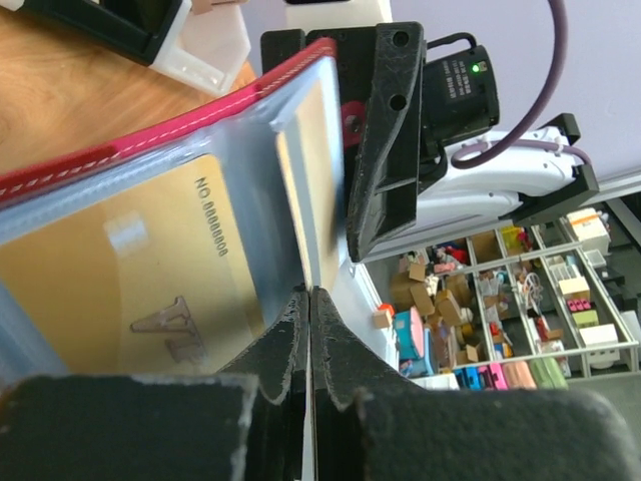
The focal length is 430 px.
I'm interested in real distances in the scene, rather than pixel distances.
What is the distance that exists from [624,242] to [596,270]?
17.72 inches

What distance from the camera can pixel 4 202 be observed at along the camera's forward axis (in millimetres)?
91

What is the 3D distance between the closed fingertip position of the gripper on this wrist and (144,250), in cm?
5.9

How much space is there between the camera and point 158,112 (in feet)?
1.414

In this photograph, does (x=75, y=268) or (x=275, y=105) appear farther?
(x=275, y=105)

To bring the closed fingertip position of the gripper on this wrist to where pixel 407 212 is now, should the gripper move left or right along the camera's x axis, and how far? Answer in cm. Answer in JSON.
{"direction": "right", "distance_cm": 4.9}

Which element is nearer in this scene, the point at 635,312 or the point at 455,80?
the point at 455,80

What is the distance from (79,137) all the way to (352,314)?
56.5 cm

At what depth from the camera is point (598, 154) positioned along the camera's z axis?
72.1 cm

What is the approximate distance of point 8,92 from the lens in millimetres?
286

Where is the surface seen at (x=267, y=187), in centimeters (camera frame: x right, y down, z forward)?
(-1.6, -1.6, 13.1)

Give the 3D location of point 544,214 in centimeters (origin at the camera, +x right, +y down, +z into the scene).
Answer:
(25.9, -3.0, 50.3)

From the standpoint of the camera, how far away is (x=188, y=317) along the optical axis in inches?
4.86

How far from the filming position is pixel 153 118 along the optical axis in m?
0.422

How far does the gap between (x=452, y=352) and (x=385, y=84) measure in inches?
169.80

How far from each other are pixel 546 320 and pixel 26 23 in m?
4.720

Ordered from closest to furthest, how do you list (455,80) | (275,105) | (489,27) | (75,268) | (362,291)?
(75,268) < (275,105) < (455,80) < (489,27) < (362,291)

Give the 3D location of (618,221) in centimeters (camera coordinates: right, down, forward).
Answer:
(314.5, -19.5, 457.8)

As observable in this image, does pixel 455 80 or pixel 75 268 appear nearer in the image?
pixel 75 268

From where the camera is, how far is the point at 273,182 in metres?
0.132

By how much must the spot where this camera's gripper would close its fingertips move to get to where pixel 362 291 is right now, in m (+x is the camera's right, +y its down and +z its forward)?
(0.088, 0.084, 0.736)

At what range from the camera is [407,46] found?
202 mm

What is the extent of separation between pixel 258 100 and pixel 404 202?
12.0 cm

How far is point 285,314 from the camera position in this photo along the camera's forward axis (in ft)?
0.367

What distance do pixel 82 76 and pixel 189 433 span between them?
1.310 feet

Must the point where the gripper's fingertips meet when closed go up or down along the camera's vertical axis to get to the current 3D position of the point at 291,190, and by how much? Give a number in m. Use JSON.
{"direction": "up", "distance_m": 0.034}

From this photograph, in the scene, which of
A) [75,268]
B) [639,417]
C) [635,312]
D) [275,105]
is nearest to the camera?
[75,268]
